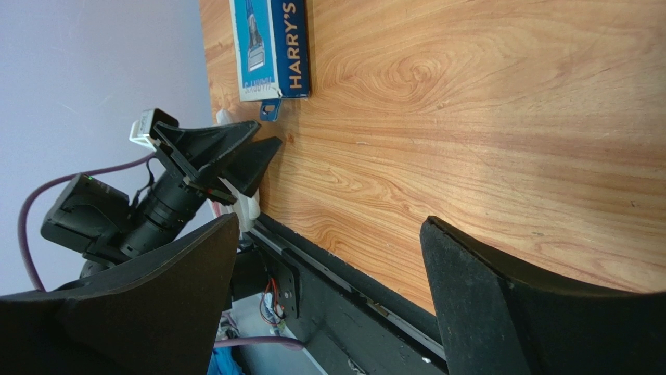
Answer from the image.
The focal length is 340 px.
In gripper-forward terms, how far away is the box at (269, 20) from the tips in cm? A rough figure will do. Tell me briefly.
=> The box: 23 centimetres.
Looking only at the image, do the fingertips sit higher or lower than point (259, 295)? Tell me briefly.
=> In the image, the fingertips appear higher than point (259, 295).
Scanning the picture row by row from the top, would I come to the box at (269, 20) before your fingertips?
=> Yes.
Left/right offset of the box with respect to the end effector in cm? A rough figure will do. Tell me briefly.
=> Looks like 5 centimetres to the left.
